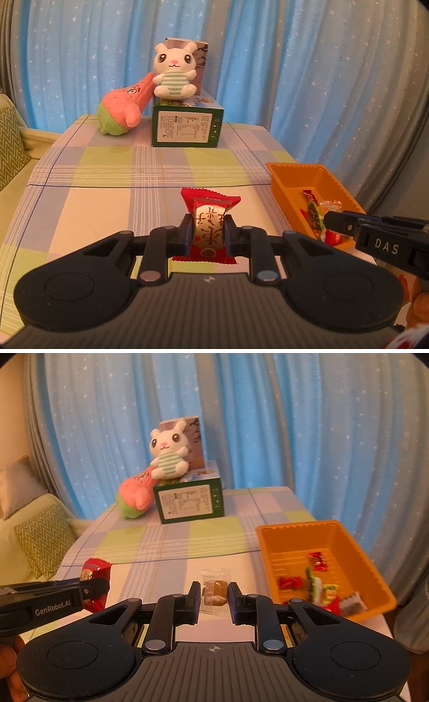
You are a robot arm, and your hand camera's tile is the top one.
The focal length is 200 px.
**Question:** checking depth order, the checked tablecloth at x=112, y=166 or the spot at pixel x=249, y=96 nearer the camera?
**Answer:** the checked tablecloth at x=112, y=166

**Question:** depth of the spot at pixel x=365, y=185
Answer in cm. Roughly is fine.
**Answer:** 108 centimeters

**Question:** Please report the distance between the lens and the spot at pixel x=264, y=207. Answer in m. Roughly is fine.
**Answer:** 0.44 meters

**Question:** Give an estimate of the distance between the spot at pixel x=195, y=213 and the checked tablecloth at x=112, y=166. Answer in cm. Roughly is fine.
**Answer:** 40 centimeters

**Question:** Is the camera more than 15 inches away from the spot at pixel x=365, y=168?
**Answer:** yes

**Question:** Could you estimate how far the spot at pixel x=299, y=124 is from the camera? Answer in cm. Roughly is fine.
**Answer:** 90 centimeters

